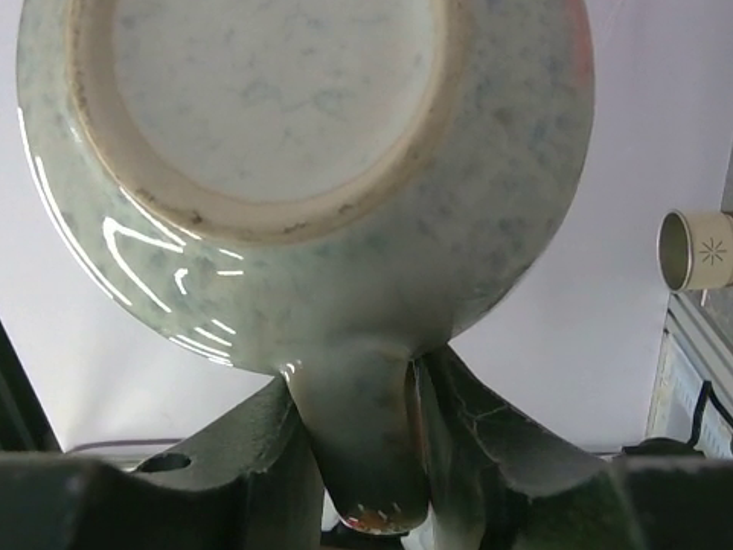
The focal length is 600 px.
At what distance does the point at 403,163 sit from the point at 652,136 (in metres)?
0.686

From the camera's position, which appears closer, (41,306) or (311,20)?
(311,20)

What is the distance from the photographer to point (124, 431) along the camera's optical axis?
0.928 metres

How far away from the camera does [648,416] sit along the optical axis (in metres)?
0.844

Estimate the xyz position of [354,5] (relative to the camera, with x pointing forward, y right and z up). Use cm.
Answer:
(6.9, -0.1, 3.1)

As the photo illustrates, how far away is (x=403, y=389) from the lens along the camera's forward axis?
3.45 inches

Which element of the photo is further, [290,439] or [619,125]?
[619,125]

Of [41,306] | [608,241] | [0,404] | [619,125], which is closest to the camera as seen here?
[619,125]

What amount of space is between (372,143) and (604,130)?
2.187ft

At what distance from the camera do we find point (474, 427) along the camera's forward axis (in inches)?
3.45

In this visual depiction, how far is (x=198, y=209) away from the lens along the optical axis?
0.071 meters

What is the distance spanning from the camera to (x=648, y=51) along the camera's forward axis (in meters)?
0.618

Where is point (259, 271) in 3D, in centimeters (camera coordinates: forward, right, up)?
(7.2, -1.3, 0.0)

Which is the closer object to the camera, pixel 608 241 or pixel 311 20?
pixel 311 20

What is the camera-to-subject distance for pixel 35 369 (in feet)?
2.864

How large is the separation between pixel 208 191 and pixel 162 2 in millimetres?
24

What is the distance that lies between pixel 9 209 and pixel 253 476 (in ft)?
2.654

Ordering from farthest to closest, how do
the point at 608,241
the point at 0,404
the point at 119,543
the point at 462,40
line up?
the point at 0,404 > the point at 608,241 > the point at 462,40 > the point at 119,543

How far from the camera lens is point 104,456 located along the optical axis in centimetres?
93.9

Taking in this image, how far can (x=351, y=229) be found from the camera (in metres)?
0.070

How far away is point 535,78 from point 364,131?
2.3 centimetres

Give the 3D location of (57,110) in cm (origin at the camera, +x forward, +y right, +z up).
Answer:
(7.5, -3.9, 2.1)
